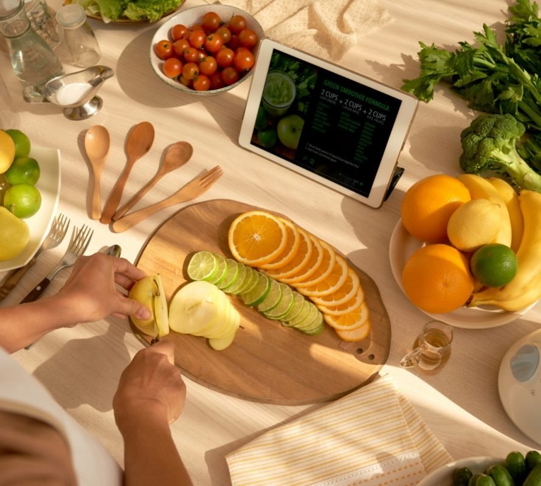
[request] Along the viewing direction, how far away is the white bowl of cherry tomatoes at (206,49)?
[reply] 4.4 feet
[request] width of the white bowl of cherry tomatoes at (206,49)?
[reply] 0.6 feet
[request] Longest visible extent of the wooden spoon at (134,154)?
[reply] 0.6 feet
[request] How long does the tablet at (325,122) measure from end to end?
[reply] 0.8 feet
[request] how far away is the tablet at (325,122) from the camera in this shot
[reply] 4.0 feet
